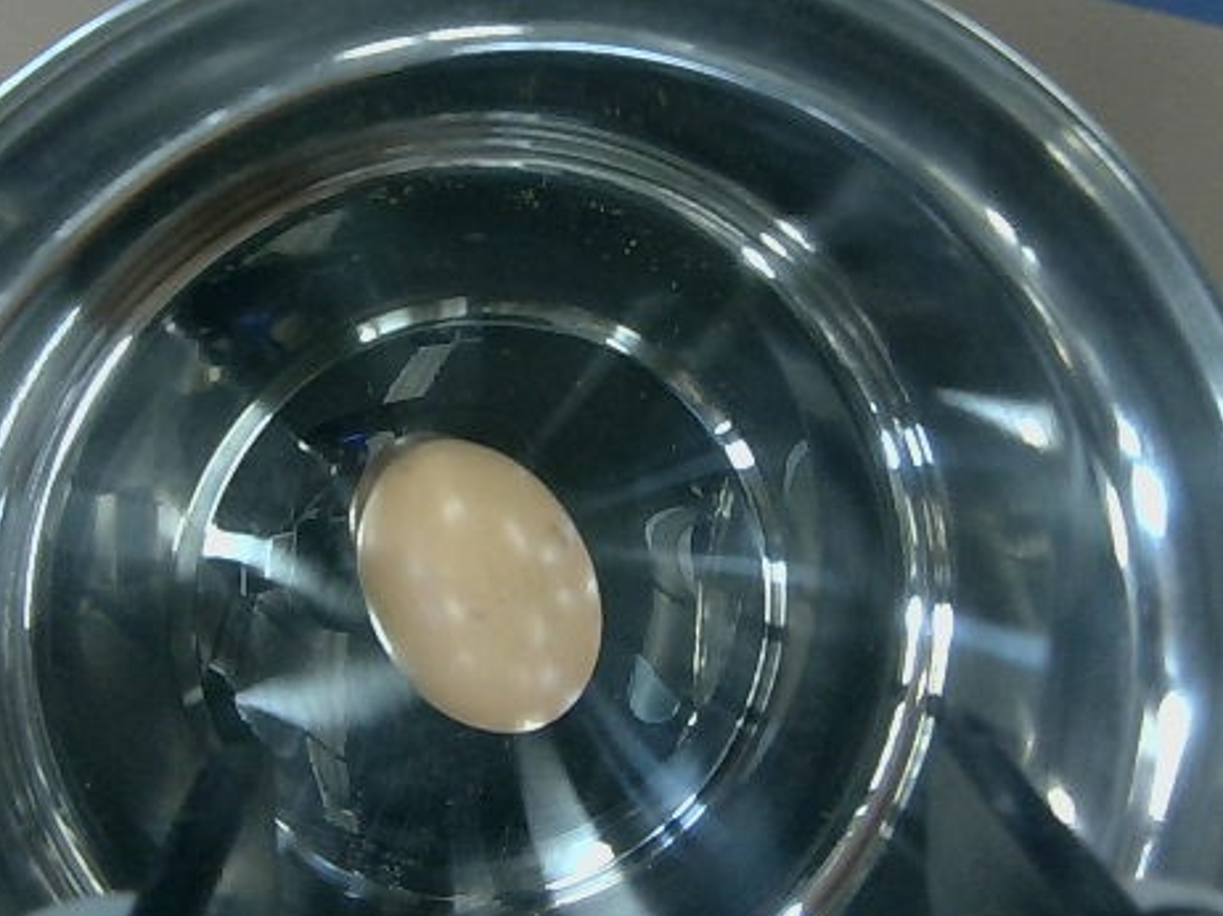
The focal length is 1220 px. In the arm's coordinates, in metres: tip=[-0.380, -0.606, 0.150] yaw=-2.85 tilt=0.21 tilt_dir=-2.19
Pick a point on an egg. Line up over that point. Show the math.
Egg: pixel (477, 578)
Spot straight below the gripper: (503, 656)
Offset right in the image ≈ -0.005 m
Offset up in the image ≈ 0.015 m
Image right, in the arm's axes = (cos(yaw), sin(yaw)) = (cos(-2.85), sin(-2.85)) = (-0.958, -0.287)
Image up, in the arm's axes = (-sin(yaw), cos(yaw)) = (0.287, -0.958)
Move = offset right · image right + offset up · image up = -0.005 · (-0.958, -0.287) + 0.015 · (0.287, -0.958) = (0.009, -0.013) m
Target = tip + move = (-0.380, -0.606) + (0.009, -0.013) = (-0.371, -0.619) m
Distance to move = √(0.009² + (-0.013)²) = 0.016 m
Lined up to begin with (within 0.02 m)? 0.016 < 0.02, so yes
